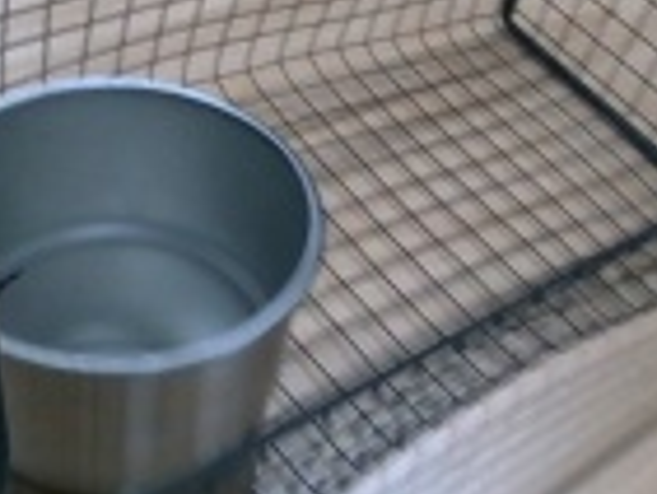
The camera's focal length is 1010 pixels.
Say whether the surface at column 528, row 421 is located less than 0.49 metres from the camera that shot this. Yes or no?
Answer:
yes
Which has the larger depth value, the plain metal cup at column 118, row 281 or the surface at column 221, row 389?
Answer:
the plain metal cup at column 118, row 281
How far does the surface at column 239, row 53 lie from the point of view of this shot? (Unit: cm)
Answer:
approx. 36.9 centimetres
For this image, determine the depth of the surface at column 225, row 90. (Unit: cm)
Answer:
approx. 35.3 centimetres
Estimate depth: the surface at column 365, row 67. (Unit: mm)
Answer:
approx. 380 millimetres
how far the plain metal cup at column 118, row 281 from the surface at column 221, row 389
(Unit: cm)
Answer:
approx. 6.4 centimetres
